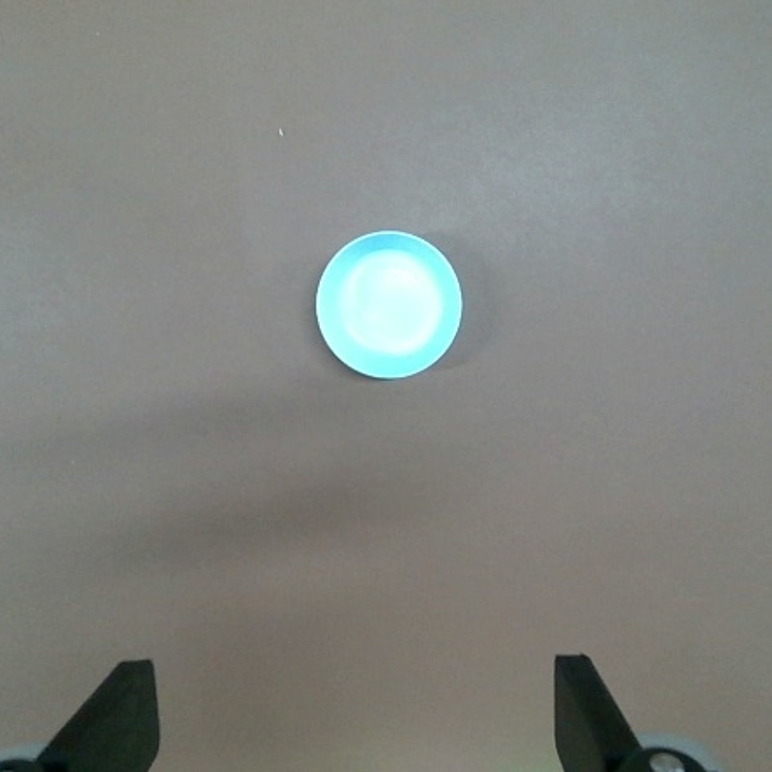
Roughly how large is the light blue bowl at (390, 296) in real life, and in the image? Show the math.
Physical span ~ 12.2 cm
Edges: (389, 231), (389, 378)
Span in pixels = 378 - 231 = 147 px
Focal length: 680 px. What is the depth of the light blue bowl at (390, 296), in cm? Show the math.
Depth = focal length * physical span / span in pixels = 680 * 12.2 / 147 = 56.4 cm
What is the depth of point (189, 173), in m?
0.580
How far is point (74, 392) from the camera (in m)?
0.623
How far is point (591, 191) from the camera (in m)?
0.573
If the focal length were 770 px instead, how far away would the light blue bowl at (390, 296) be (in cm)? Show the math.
Depth = focal length * physical span / span in pixels = 770 * 12.2 / 147 = 63.9 cm
